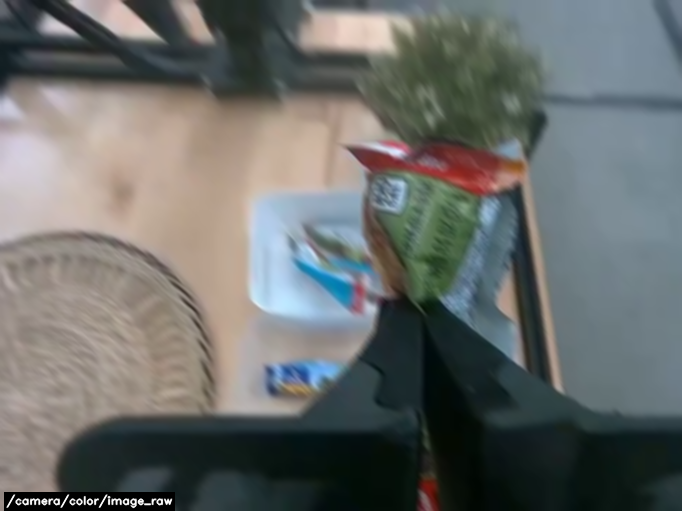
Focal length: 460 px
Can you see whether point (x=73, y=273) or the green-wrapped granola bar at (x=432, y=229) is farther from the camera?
Point (x=73, y=273)
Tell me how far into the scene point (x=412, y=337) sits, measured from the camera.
Around 86 millimetres
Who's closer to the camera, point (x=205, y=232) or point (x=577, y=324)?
Point (x=205, y=232)
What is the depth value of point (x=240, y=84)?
Around 668 millimetres
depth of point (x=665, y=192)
Around 1565 millimetres
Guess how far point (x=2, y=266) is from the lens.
Around 548 millimetres
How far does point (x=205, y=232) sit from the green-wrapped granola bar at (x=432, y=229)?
Around 503 millimetres
